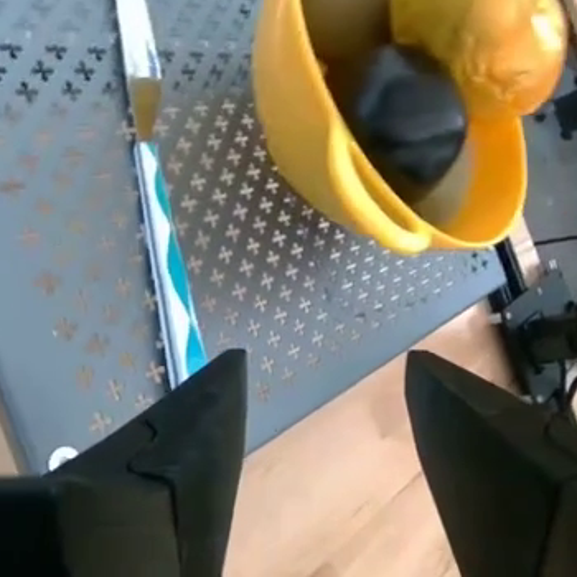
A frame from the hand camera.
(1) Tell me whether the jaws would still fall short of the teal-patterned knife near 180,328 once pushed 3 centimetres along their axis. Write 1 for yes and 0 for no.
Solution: 1
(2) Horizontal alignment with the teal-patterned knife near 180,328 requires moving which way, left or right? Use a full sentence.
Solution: The teal-patterned knife near 180,328 lies to the gripper's left.
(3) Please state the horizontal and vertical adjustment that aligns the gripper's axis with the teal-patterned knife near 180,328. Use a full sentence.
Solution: Shift 4.5 centimetres left and 2.1 centimetres down.
